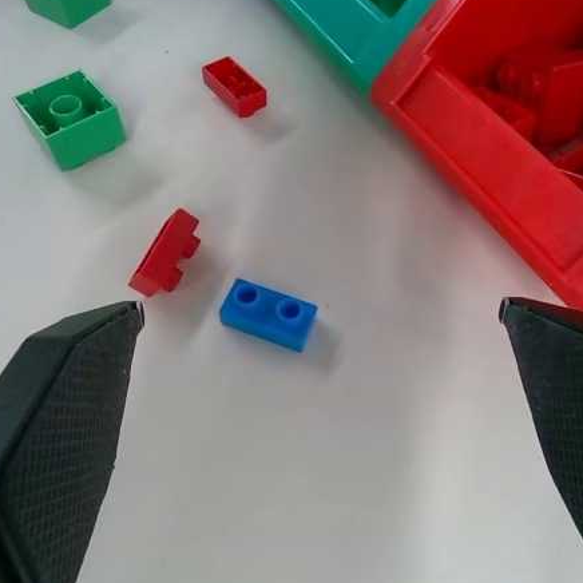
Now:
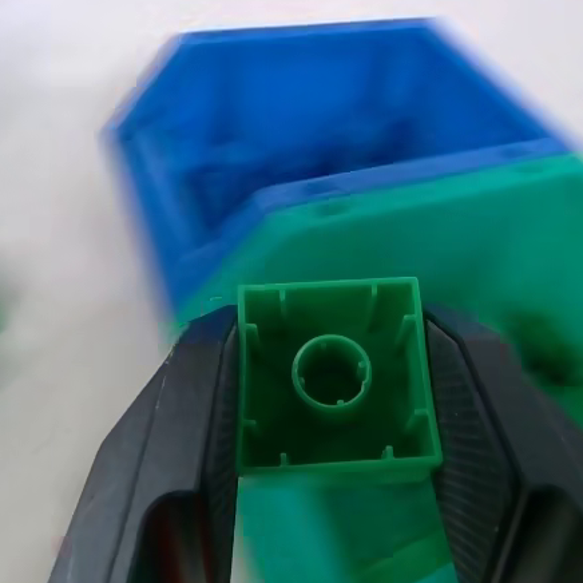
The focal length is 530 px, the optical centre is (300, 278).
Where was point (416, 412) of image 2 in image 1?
on the gripper
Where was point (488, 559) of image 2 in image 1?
on the gripper
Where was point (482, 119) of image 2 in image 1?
out of view
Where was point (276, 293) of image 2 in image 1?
moved
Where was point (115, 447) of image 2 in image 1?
on the gripper
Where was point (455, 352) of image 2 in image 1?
on the gripper
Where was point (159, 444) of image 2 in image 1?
on the gripper
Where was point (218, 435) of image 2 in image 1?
on the gripper
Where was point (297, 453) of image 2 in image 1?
on the gripper
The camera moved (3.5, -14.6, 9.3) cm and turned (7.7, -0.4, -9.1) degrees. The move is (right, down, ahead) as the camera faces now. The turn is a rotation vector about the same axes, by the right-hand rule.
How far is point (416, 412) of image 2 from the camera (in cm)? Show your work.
Same point in image 1: it moves with the camera, so can't triangulate
Depth: about 8.0 cm
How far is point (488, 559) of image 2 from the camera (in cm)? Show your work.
Same point in image 1: it moves with the camera, so can't triangulate
Depth: about 6.2 cm
